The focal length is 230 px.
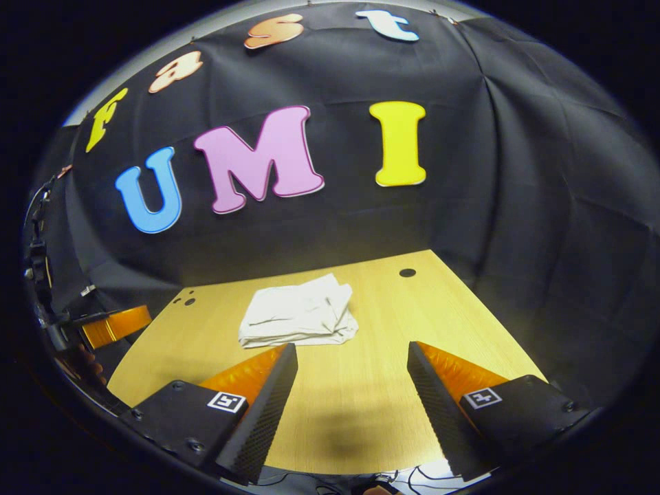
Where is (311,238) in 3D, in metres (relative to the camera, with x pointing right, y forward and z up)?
(-0.063, 0.729, 0.032)

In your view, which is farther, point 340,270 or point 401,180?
point 340,270

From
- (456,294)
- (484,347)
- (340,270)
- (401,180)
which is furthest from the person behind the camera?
(340,270)

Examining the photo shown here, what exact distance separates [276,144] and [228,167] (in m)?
0.16

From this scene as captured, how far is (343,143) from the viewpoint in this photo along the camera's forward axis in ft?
1.80

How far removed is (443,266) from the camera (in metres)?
0.65

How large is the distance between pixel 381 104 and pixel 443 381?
0.67 m

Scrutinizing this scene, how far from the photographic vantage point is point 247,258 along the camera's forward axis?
2.491ft

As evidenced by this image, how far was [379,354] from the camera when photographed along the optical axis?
1.300 ft

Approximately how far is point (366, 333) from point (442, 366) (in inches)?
15.71

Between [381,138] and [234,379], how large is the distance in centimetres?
65.8

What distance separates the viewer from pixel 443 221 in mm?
730

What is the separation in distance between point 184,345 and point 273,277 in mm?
447

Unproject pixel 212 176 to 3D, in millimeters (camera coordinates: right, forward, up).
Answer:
(-355, 562, 241)

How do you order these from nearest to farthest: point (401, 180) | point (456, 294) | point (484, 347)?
point (484, 347), point (456, 294), point (401, 180)

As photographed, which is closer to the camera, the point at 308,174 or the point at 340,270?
the point at 308,174

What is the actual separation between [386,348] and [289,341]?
233 mm

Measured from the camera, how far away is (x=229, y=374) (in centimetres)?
9.6

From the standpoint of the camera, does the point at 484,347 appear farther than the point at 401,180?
No

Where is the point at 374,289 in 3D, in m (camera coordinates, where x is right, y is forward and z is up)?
(0.130, 0.630, -0.140)

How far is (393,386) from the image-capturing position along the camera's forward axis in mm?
309

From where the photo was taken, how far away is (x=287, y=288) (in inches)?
25.82

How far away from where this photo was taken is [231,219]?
655mm
